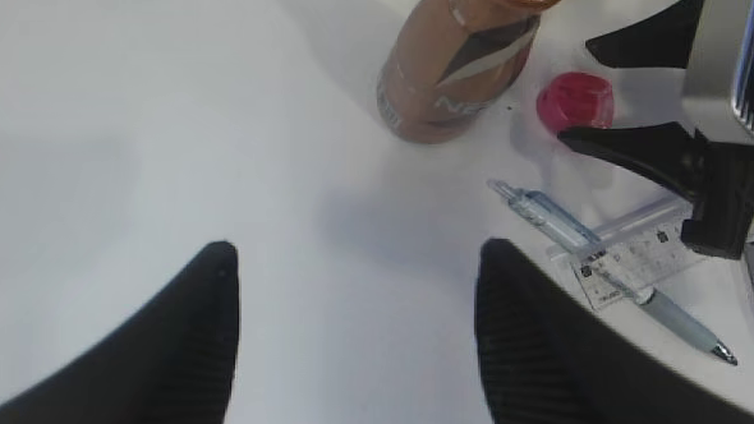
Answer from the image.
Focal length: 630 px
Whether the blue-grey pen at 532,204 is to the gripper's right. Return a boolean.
true

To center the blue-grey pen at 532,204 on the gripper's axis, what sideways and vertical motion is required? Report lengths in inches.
right 3.7; down 3.5

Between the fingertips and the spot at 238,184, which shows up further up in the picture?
the spot at 238,184

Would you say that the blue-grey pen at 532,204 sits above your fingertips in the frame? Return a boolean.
true

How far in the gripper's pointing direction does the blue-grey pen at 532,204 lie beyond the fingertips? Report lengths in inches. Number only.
7.7

